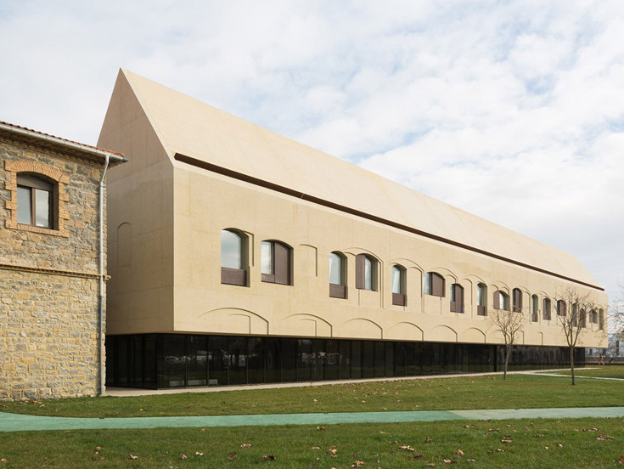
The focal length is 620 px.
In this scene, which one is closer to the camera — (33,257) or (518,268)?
(33,257)

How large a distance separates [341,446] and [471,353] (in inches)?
1452

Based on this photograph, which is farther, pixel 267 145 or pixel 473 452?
pixel 267 145

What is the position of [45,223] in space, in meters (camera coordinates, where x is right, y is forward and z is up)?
(-8.79, 20.03, 0.38)

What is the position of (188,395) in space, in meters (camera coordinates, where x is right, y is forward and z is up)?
(-4.23, 20.81, -5.47)

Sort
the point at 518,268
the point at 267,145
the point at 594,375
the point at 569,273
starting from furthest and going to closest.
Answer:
the point at 569,273
the point at 518,268
the point at 594,375
the point at 267,145

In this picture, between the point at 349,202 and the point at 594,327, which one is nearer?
the point at 349,202

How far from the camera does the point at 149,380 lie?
24.7 m

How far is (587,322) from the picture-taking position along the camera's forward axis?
61987mm

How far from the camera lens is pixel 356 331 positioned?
1309 inches

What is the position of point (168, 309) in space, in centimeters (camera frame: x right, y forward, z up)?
(-556, 2368, -291)

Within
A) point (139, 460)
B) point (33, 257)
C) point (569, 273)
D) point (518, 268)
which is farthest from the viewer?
point (569, 273)

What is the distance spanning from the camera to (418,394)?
69.2ft

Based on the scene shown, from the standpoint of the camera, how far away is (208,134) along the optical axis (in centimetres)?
2797

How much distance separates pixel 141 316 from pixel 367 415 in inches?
512

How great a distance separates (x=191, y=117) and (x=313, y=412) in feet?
54.5

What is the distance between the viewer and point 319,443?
1014 cm

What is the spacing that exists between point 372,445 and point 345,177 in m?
27.2

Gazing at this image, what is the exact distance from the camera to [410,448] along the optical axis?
9.82 meters

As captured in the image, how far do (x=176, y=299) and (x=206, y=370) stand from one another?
13.2 ft

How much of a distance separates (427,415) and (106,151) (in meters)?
13.6

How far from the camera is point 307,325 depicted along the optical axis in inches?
1182

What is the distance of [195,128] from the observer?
27472 millimetres
